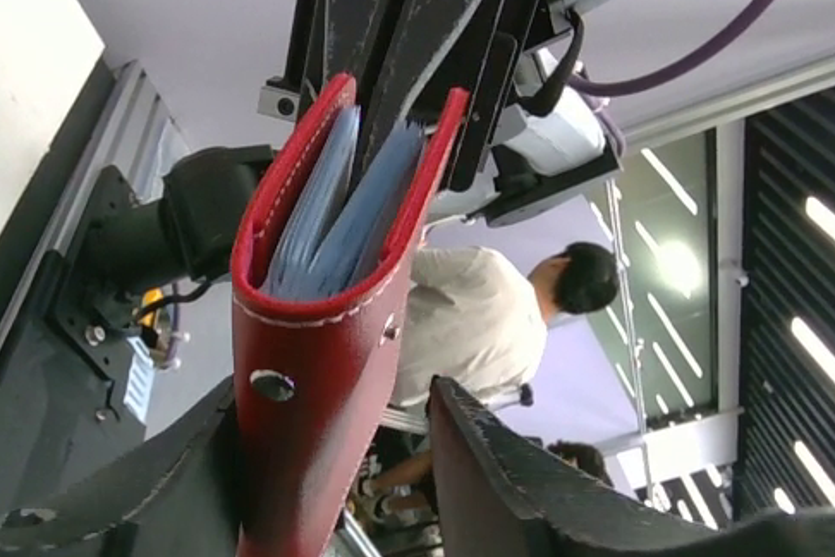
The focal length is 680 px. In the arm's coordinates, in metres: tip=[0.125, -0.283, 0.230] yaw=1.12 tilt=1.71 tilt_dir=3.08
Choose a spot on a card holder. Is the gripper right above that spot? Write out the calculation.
Card holder: pixel (316, 387)
Where the gripper would land: left of the picture
Gap right in the picture: about -0.023 m, ignoring height (the point only appears right of the landing spot because of the viewpoint)
Gap up in the picture: about -0.035 m
Picture right, in the arm's axes = (cos(yaw), sin(yaw)) = (cos(1.12), sin(1.12)) = (0.436, 0.900)
Picture up, in the arm's axes = (-sin(yaw), cos(yaw)) = (-0.900, 0.436)
Move = gap right * picture right + gap up * picture up = -0.023 * (0.436, 0.900) + (-0.035) * (-0.900, 0.436) = (0.021, -0.036) m
Goal = tip + move = (0.125, -0.283) + (0.021, -0.036) = (0.146, -0.319) m
Distance to move = sqrt(0.021^2 + (-0.036)^2) = 0.042 m
Lined up (within 0.02 m)? 0.042 >= 0.02, so no
